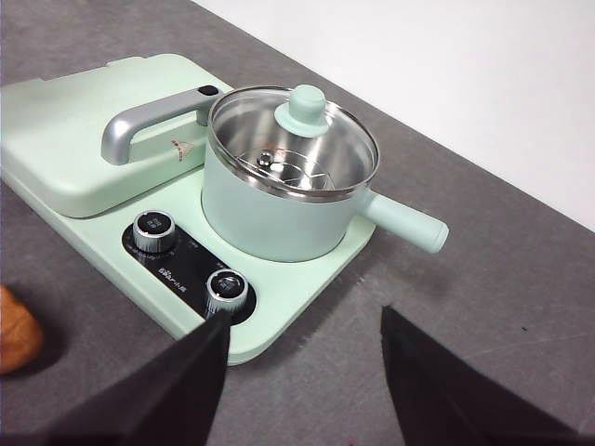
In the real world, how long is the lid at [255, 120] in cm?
Roughly 15.4 cm
